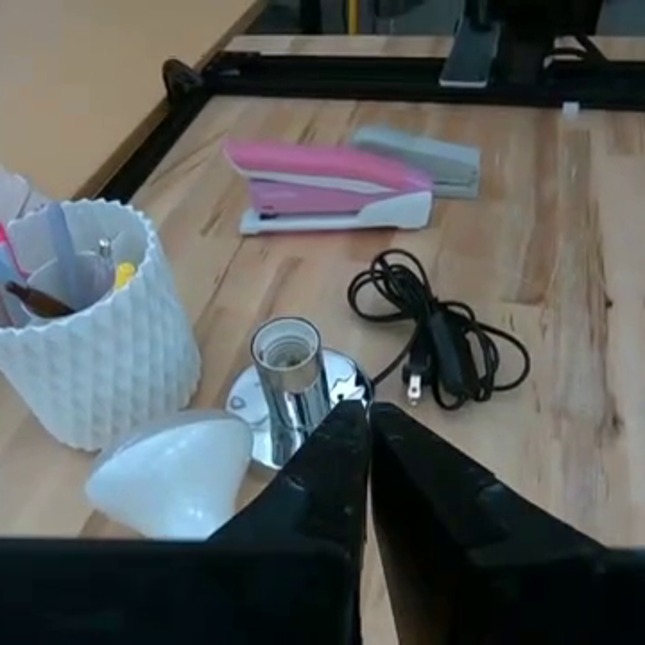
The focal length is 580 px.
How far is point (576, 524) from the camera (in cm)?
32.0
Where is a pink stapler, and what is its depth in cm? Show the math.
Position in the image: (323, 189)
Edges: (249, 188), (430, 188)
Size in pixels = 430 - 249 = 181 px
Actual size ≈ 15.2 cm
Distance from the camera = focal length × actual size / size in pixels = 580 × 15.2 / 181 = 48.7 cm
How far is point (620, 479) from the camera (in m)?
0.333
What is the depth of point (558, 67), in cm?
62.8
